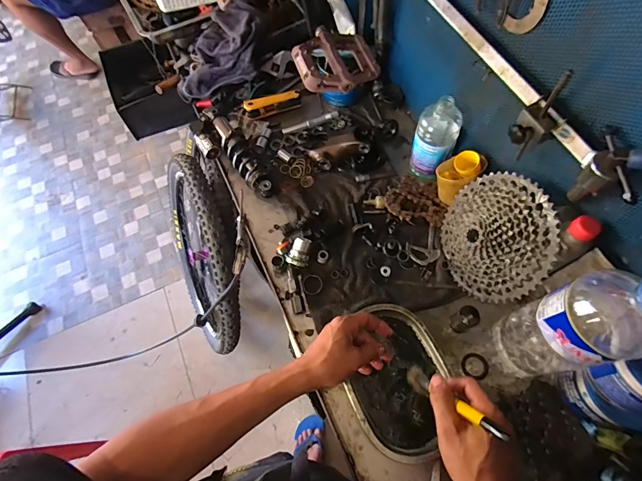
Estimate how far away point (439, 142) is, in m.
0.614
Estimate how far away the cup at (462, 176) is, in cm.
63.1
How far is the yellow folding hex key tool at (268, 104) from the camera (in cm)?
78.5
